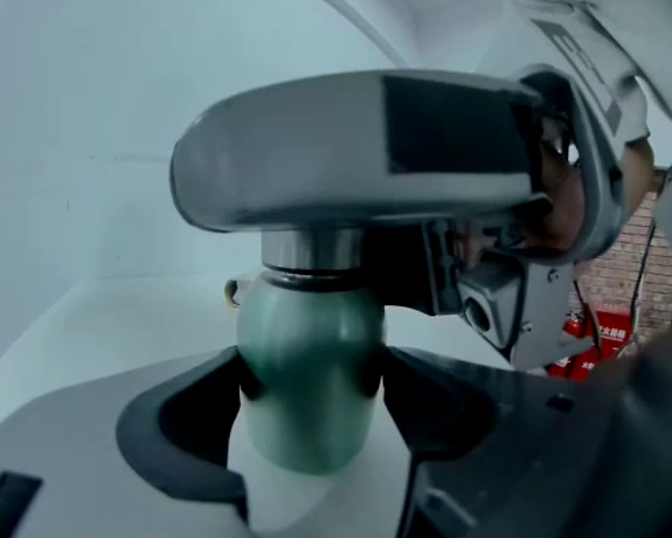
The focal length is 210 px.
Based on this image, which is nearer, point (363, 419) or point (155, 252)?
point (363, 419)

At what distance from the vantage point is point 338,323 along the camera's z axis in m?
0.072

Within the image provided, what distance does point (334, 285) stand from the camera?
0.074 meters

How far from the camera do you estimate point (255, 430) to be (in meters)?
0.084

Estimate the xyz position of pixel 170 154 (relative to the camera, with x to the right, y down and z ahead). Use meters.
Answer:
(-0.407, -0.280, 0.369)

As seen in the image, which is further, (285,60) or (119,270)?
(285,60)

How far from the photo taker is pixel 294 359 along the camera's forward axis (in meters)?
0.070

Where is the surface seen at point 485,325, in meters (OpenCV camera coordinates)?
(0.078, 0.030, 0.098)

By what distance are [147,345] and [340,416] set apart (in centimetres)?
22.0

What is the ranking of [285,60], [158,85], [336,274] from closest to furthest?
[336,274], [158,85], [285,60]

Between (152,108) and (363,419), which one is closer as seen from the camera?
(363,419)

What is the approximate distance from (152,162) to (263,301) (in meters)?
0.556

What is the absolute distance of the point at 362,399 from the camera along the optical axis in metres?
0.081

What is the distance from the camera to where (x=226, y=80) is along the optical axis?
1.347ft

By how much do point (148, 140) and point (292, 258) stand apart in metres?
0.582

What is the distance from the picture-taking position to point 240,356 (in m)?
0.078

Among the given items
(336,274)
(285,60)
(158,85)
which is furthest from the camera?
(285,60)

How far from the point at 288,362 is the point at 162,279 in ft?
1.602

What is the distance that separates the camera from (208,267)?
1.630ft

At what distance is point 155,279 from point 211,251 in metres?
0.164

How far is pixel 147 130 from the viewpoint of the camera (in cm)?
31.1

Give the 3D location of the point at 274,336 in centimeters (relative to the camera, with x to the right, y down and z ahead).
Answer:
(-2.2, 2.4, 7.1)

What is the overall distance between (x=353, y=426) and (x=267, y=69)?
0.877 metres
